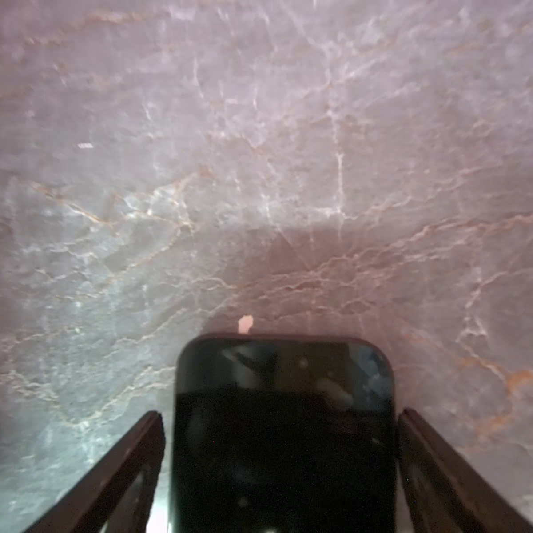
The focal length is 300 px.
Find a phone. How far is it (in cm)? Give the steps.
Location: (285, 459)
Opposite edges: (174, 434), (394, 434)
Size in pixels = 394 − 174 = 220 px
True size ≈ 7.0 cm
Depth = focal length × true size ÷ size in pixels = 300 × 7.0 ÷ 220 = 9.5 cm
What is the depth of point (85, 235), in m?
0.12
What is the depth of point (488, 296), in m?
0.10
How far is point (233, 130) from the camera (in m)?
0.12
